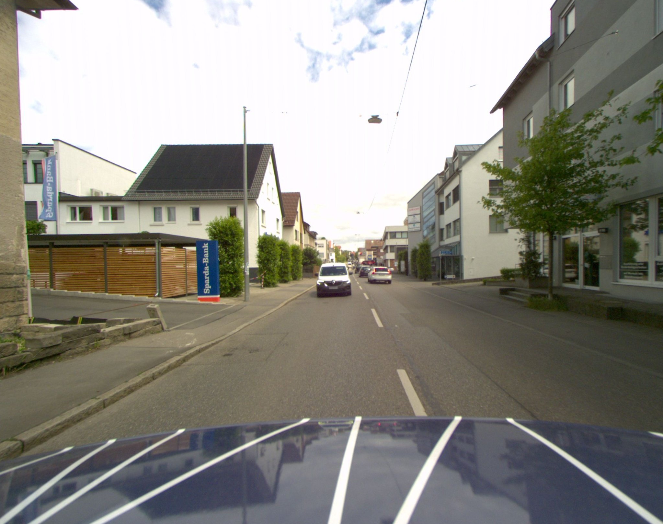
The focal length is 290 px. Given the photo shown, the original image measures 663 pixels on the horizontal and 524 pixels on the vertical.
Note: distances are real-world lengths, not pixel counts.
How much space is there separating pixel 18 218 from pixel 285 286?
1580 cm

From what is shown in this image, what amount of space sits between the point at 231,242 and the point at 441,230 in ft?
94.1

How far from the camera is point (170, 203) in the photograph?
25503mm

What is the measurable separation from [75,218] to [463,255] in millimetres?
33780

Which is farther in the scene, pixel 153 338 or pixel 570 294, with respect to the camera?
pixel 570 294

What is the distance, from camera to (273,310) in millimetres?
11611

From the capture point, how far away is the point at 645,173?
7.78 metres

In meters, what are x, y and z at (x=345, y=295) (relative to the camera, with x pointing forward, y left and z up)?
(16.44, -0.88, -1.88)

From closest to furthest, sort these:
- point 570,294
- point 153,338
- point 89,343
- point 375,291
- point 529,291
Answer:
1. point 89,343
2. point 153,338
3. point 570,294
4. point 529,291
5. point 375,291

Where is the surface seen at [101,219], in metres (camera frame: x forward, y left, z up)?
(25.95, 18.37, 3.37)

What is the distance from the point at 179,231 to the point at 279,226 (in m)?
10.1

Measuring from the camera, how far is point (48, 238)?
12430 millimetres

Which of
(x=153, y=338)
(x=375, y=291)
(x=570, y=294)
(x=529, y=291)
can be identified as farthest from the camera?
(x=375, y=291)

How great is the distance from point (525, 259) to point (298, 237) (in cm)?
3435

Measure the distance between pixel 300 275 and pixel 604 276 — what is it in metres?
25.3

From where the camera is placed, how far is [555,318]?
8.25m

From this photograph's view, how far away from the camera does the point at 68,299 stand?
12274mm

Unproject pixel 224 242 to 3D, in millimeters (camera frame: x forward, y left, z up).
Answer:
(13648, 4643, 860)

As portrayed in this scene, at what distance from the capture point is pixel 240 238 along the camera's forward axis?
14194 millimetres

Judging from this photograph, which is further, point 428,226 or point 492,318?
point 428,226

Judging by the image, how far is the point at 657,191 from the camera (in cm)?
742

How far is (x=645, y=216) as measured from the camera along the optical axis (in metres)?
8.51

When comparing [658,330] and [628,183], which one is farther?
[628,183]
